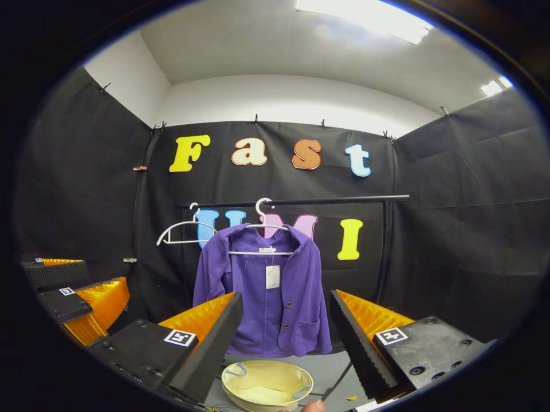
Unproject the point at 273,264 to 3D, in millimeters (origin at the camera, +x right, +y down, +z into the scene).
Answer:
(-6, 221, 587)

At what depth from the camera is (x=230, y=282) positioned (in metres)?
0.51

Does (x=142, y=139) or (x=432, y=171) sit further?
(x=142, y=139)

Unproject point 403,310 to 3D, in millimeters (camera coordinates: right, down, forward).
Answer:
(843, 787, 799)

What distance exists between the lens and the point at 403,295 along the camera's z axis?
867 millimetres

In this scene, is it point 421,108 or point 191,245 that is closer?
point 191,245

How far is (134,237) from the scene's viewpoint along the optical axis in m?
0.98

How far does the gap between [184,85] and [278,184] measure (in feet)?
6.05

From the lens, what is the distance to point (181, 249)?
1067 mm

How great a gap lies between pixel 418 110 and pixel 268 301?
2934 mm

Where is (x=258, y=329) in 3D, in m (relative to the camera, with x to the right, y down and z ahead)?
(-0.076, 0.554, 0.573)

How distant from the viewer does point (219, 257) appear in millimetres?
492

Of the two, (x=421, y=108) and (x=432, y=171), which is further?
(x=421, y=108)

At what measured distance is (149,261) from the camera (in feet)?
3.27

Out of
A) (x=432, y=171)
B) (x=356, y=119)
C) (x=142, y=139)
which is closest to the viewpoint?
(x=432, y=171)

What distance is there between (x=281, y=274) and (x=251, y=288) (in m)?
0.12

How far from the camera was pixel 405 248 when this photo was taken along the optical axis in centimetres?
99.5

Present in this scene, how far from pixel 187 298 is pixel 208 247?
930mm

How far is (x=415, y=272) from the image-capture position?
2.762 ft

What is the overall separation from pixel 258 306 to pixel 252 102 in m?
1.88

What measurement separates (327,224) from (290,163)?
1.672 feet

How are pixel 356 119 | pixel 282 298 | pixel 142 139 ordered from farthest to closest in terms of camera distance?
pixel 356 119
pixel 142 139
pixel 282 298

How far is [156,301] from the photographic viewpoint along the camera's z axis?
95.2 cm
